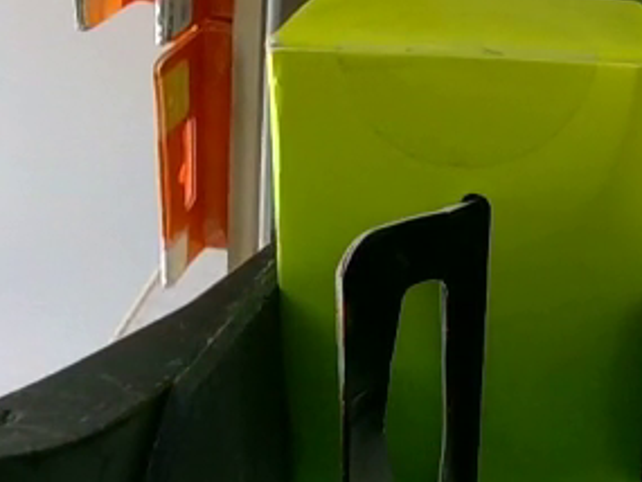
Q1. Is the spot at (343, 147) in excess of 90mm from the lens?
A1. Yes.

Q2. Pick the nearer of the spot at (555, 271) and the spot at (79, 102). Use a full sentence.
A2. In this photo, of the spot at (555, 271) and the spot at (79, 102), the one closer to the camera is the spot at (555, 271).

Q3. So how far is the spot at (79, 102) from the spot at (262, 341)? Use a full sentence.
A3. The actual distance between the spot at (79, 102) and the spot at (262, 341) is close to 483mm.

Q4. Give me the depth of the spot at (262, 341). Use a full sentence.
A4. The depth of the spot at (262, 341) is 119mm.

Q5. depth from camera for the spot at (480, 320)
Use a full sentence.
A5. The range from the camera to the spot at (480, 320) is 119mm.

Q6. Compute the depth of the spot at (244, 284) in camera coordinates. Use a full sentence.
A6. The z-distance from the camera to the spot at (244, 284) is 124mm.

